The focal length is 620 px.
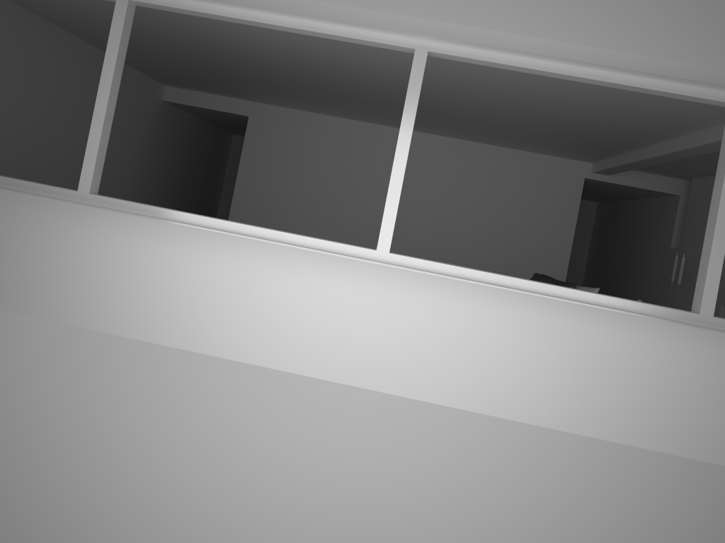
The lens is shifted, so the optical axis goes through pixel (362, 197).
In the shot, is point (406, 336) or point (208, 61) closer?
point (406, 336)

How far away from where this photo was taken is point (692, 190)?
29.0ft

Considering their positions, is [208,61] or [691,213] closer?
[208,61]

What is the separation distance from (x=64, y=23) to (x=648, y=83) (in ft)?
18.9

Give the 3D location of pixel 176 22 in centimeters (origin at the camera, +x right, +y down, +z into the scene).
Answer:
(-168, -157, 562)

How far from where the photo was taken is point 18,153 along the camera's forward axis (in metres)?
6.54

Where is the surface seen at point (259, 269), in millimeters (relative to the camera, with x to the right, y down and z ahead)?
(-695, 492, 4204)

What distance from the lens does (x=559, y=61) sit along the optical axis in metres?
3.75

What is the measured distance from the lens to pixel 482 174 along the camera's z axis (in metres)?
9.44

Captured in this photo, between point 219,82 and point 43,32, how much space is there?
2386mm

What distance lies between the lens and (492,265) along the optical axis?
9384mm

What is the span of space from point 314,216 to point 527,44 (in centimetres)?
592

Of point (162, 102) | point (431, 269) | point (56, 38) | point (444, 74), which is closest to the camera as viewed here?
point (431, 269)

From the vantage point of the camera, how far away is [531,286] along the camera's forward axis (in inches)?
148

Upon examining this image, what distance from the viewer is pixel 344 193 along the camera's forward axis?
31.4 feet

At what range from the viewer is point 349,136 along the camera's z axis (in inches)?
378

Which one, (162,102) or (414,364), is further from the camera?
(162,102)

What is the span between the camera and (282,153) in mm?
9664

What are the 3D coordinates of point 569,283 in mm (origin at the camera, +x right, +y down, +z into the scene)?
(2335, 983, 7030)

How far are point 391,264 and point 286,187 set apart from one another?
6041 mm

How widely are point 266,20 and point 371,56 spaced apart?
170 centimetres

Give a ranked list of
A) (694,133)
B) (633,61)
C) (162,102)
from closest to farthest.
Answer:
(633,61), (694,133), (162,102)

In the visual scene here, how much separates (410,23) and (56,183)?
513 centimetres
